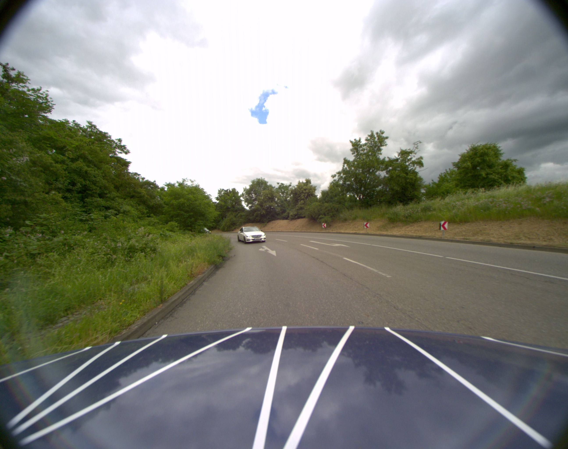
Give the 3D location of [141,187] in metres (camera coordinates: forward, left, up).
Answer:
(16.66, 11.98, 3.31)

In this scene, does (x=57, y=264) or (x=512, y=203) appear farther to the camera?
(x=512, y=203)

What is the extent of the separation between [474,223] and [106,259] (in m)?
18.3

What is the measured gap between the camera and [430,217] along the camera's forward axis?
15.6 meters

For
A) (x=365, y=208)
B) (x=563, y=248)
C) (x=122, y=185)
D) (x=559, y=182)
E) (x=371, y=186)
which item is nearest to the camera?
(x=563, y=248)

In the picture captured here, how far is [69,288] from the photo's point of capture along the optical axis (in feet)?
12.8

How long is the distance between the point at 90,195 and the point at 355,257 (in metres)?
15.4

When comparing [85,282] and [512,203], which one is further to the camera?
[512,203]

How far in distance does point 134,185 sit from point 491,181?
32410mm

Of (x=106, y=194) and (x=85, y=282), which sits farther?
(x=106, y=194)

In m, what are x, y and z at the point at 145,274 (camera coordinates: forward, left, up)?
(5.78, 4.05, -1.39)

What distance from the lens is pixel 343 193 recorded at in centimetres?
3024

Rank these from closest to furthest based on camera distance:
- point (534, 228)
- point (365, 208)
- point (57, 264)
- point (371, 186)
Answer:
point (57, 264) → point (534, 228) → point (371, 186) → point (365, 208)

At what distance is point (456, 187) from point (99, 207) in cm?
3299

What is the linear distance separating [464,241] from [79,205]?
68.5 feet

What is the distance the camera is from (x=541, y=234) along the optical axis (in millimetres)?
8994

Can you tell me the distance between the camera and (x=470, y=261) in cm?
685

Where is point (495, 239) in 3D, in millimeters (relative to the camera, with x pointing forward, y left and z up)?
(10263, -10801, -633)

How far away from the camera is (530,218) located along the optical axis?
1009 cm

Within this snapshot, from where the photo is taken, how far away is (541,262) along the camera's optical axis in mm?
6283

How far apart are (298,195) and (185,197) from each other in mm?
23713

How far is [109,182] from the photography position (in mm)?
13660

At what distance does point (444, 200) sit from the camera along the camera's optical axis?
17023 mm
